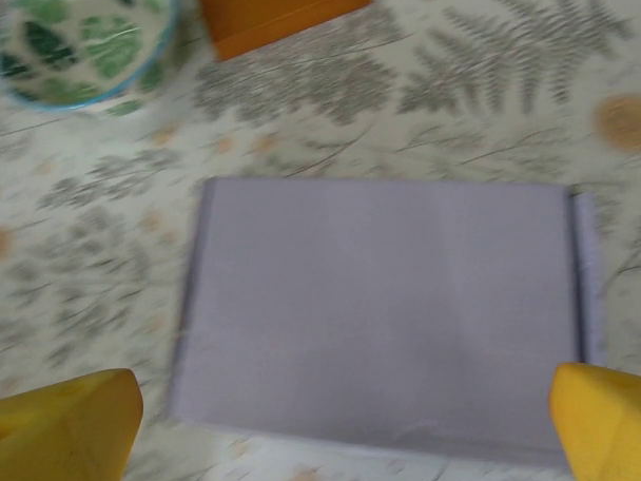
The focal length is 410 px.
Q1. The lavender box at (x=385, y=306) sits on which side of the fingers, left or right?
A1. Right.

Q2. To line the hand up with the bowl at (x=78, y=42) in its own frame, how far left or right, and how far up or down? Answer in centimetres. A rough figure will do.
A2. 19 cm left, then 7 cm up.

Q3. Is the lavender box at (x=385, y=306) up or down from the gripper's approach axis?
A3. Down.

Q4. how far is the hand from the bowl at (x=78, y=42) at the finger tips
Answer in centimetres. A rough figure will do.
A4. 33 cm.

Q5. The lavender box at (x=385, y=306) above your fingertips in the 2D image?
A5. Yes.

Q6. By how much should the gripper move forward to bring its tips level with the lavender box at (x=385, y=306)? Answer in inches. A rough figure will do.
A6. 4 in.

